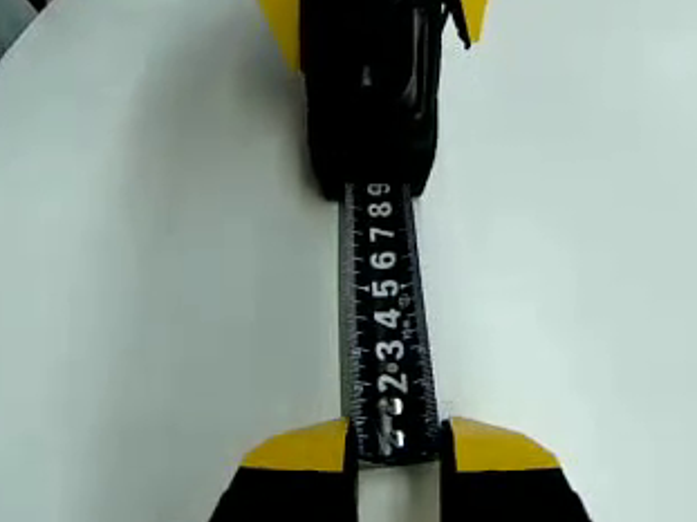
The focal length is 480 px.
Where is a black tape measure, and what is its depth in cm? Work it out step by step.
Location: (382, 294)
Opposite edges: (342, 328), (424, 318)
Span in the image = √((424 − 342)² + (328 − 318)²) = 83 px
Actual span ≈ 2.3 cm
Distance = focal length × actual span ÷ span in the image = 480 × 2.3 ÷ 83 = 13.3 cm
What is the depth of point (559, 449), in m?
0.121
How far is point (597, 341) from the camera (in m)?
0.143
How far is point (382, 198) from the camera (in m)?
0.157
